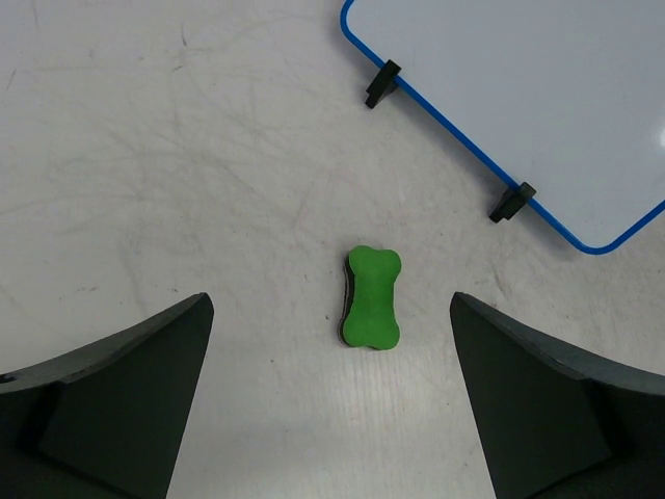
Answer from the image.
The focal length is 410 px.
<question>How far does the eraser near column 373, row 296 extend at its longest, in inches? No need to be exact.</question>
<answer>About 3 inches.</answer>
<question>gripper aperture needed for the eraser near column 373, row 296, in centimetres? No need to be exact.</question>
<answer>About 4 centimetres.</answer>
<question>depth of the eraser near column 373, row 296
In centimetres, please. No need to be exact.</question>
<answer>About 28 centimetres.</answer>
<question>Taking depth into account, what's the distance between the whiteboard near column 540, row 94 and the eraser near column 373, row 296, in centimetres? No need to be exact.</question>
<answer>About 20 centimetres.</answer>
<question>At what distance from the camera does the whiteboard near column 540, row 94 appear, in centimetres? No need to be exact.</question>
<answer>About 30 centimetres.</answer>
